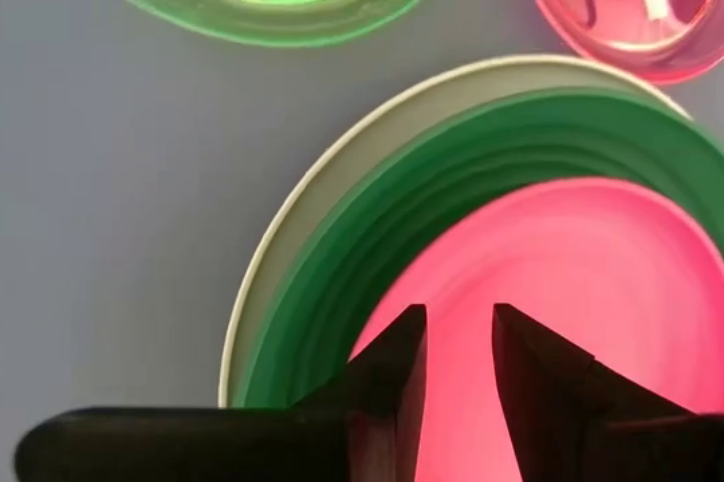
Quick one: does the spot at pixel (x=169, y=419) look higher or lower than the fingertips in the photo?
Lower.
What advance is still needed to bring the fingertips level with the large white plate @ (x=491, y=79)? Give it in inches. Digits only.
3
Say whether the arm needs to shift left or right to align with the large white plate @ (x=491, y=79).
right
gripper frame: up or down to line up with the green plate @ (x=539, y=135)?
up
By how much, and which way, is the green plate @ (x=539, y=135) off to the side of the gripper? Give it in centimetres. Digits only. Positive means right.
+3
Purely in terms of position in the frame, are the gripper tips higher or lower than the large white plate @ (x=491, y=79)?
Lower.
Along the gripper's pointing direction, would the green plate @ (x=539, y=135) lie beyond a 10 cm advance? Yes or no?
No.
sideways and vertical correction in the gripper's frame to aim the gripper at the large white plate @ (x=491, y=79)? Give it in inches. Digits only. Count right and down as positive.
[+1, -2]
